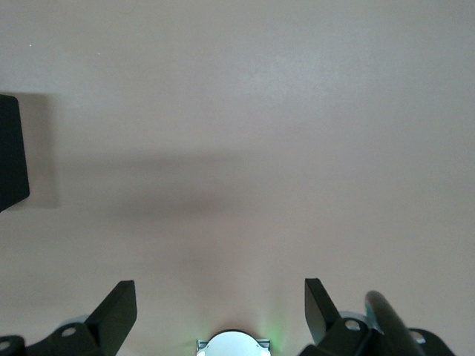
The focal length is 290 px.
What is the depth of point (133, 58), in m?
0.574
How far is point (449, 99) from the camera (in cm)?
57.5
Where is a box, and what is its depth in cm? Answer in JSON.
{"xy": [11, 152], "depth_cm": 57.2}
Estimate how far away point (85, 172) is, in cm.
63.7
